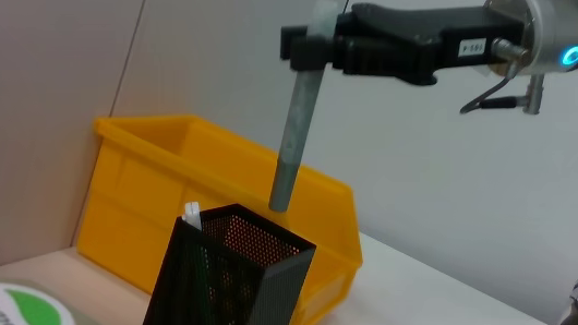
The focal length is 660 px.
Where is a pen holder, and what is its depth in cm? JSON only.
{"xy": [231, 277], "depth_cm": 40.4}
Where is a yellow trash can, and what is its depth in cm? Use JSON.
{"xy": [158, 163], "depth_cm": 52.0}
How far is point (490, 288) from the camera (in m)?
0.86
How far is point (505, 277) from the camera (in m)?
0.85
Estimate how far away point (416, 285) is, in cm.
76.7
